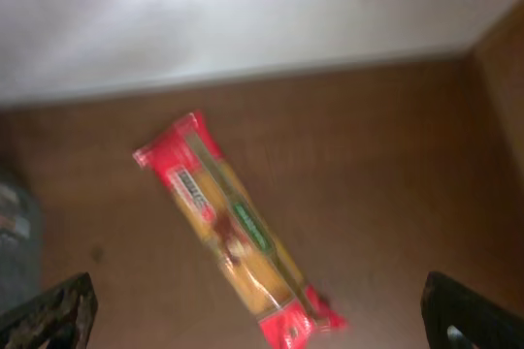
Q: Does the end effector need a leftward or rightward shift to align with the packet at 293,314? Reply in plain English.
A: Relative to the gripper, the packet at 293,314 is on the right.
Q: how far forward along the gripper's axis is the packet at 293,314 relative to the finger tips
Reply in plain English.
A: The packet at 293,314 lies ahead of the gripper tips, along the gripper axis, by 17.3 centimeters.
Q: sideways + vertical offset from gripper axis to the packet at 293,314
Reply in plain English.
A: The in-plane displacement from the gripper axis to the packet at 293,314 amounts to 3.4 centimeters right and 20.7 centimeters down.
